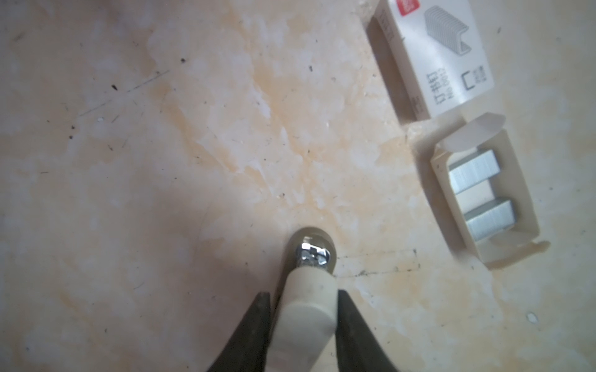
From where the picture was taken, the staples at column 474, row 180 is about 4in away.
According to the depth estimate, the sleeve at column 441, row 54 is 4in from the camera.
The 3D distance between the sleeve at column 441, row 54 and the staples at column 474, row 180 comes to 2in.
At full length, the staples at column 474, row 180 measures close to 1in.
